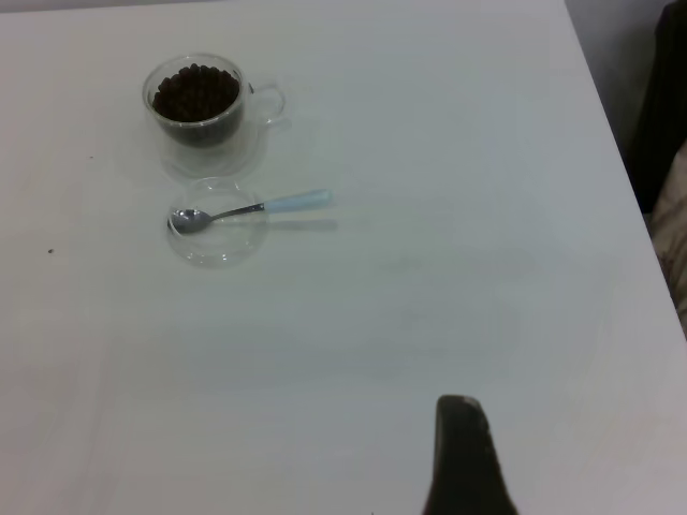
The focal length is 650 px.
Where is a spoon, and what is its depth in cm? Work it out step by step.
Pixel: (189, 220)
Edge pixels: (167, 223), (330, 200)
Span in the image = √((330 − 167)² + (223 − 200)²) = 165 px
Physical span ≈ 14.3 cm
Distance from the camera = focal length × physical span ÷ span in the image = 650 × 14.3 ÷ 165 = 56.3 cm
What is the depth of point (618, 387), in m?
0.483
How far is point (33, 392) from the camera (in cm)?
49.6
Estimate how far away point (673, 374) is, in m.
0.488
